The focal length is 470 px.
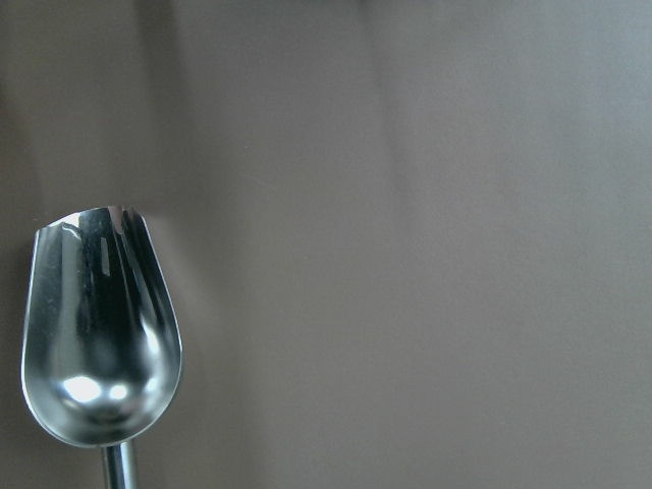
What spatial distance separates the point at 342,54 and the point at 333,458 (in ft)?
0.920

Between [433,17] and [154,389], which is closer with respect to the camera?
[154,389]

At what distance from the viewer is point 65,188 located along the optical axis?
317 millimetres

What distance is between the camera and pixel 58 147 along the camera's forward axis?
1.037 feet

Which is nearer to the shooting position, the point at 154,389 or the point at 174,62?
the point at 154,389

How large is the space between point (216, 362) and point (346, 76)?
8.48 inches

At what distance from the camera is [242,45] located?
0.318 metres

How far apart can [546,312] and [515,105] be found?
0.146m

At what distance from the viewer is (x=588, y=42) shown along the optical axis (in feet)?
1.071

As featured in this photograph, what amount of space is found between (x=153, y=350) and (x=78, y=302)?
0.056 m

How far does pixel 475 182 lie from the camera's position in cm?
32.7

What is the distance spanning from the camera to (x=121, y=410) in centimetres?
29.2

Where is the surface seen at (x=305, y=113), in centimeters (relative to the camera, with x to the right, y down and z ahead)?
(-1.5, -8.8, 32.1)

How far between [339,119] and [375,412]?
8.06 inches

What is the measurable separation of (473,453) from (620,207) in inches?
8.01

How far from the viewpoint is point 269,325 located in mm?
326

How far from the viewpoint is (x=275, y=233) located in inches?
12.73

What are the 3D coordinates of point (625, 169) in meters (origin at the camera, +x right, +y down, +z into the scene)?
(0.210, -0.052, 0.331)

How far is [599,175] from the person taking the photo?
0.330 meters

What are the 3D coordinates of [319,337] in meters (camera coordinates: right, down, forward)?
(-0.005, 0.066, 0.327)

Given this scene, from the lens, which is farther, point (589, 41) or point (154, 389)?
point (589, 41)
